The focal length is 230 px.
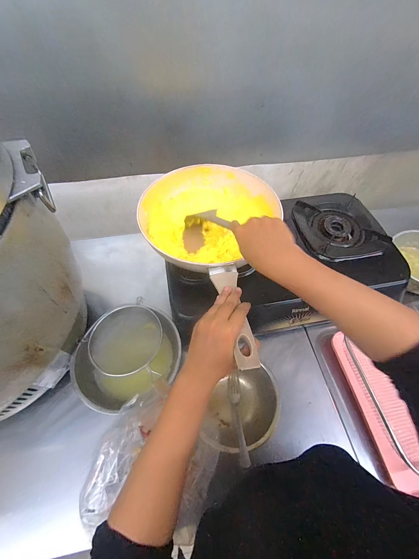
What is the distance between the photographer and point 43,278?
32.8 cm

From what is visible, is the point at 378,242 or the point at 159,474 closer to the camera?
the point at 159,474

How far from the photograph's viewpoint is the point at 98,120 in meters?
0.721

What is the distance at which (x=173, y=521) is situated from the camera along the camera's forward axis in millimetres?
255

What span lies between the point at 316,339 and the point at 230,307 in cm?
33.0

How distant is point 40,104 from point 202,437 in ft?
2.992

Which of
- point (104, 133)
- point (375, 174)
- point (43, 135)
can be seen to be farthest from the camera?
point (375, 174)

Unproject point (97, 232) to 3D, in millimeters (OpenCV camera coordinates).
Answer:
(-445, -188, 924)

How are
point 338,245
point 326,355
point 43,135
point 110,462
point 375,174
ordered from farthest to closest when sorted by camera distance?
1. point 375,174
2. point 43,135
3. point 338,245
4. point 326,355
5. point 110,462

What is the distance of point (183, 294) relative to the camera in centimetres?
52.4

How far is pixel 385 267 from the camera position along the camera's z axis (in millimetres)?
567

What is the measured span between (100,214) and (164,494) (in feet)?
2.913

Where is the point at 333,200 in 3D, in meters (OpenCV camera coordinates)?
(0.363, -0.229, 0.677)

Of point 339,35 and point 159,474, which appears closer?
point 159,474

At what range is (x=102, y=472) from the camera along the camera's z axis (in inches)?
12.73

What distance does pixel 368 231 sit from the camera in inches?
24.03

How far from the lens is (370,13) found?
60.2 centimetres

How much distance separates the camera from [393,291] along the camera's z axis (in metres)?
0.554

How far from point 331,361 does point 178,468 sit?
1.352ft

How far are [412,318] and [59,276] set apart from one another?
47.3 cm

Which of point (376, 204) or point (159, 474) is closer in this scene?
point (159, 474)

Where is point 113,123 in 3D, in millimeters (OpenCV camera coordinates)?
(-306, -497, 740)

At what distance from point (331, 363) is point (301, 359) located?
0.064 metres
